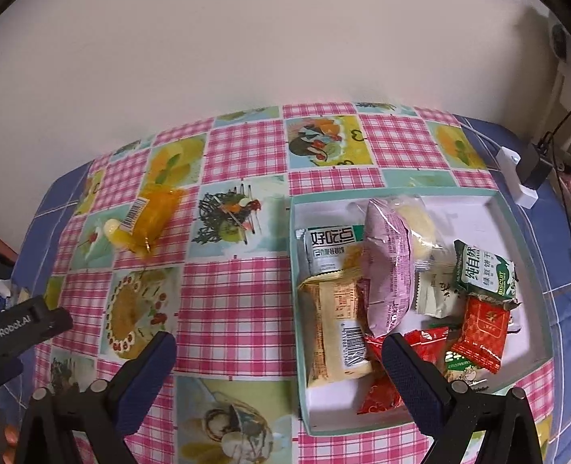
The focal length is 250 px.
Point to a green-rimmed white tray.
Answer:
(522, 259)

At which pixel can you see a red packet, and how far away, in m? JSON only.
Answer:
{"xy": [481, 332], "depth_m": 0.149}

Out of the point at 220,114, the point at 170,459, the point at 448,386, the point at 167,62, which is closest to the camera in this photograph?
the point at 448,386

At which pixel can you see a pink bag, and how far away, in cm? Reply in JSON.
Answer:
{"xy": [387, 259], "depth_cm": 15.7}

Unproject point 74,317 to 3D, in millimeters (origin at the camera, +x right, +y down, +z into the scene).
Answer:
(-297, 109, 238)

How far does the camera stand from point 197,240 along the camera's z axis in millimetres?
278

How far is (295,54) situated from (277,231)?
0.966ft

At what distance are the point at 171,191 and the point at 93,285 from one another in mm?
176

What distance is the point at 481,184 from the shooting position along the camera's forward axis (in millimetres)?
283

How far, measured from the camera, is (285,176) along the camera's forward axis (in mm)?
316

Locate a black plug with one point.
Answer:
(526, 171)

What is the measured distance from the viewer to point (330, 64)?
33.8 centimetres

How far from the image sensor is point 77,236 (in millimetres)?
323

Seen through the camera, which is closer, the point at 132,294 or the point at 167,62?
the point at 132,294

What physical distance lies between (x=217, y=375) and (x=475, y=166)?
456 mm

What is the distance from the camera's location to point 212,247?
0.272 metres

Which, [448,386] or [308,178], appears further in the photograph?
[308,178]

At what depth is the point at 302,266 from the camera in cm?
22.5

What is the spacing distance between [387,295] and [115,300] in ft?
0.987

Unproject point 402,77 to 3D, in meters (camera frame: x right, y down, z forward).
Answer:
(0.206, -0.281, 0.341)

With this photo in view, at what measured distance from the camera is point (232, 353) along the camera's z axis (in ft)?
0.673
